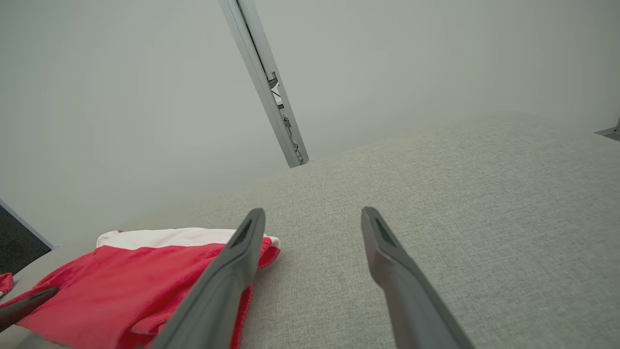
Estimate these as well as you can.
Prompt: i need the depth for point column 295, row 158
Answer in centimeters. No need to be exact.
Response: 73

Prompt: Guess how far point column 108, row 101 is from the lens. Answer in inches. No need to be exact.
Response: 24

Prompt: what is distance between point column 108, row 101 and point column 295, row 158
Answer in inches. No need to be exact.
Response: 21

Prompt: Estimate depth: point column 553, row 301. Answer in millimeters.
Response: 137

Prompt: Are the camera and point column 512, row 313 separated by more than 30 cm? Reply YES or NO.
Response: NO

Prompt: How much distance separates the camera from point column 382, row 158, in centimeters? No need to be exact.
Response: 35

